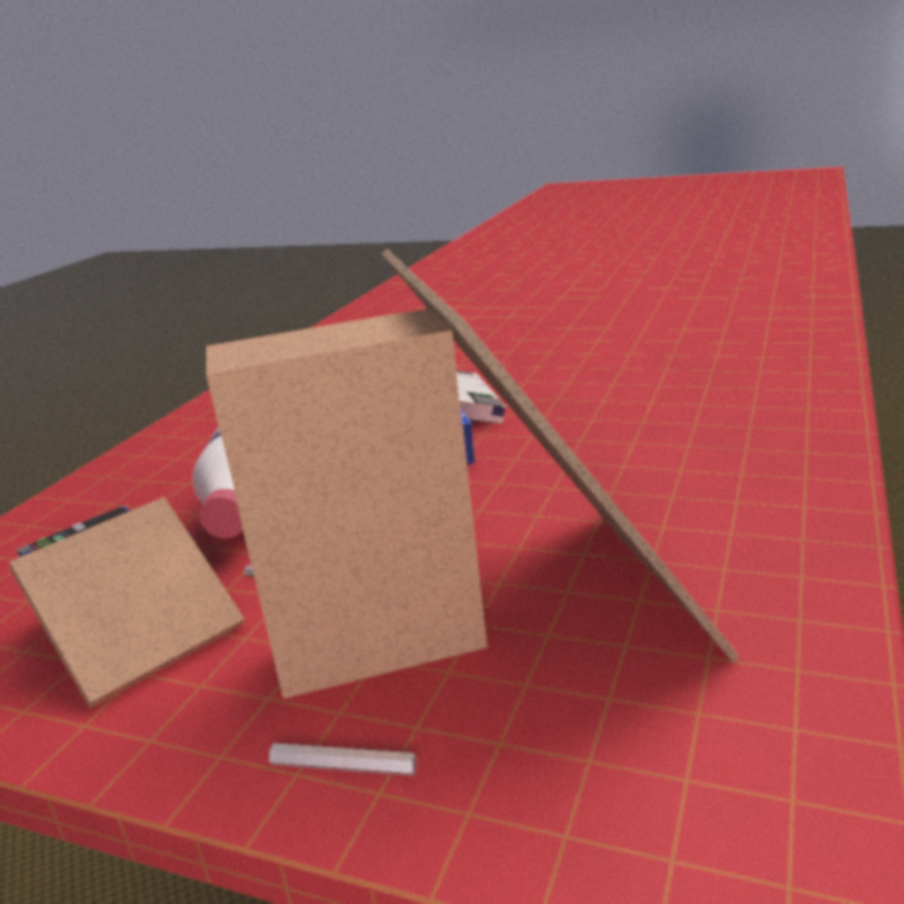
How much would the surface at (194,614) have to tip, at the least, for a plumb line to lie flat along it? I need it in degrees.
51
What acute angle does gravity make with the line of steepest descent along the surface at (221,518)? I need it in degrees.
0
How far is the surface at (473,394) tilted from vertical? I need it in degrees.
72
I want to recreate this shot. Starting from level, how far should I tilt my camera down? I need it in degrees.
24
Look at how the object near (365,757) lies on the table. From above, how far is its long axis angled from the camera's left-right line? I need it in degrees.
12
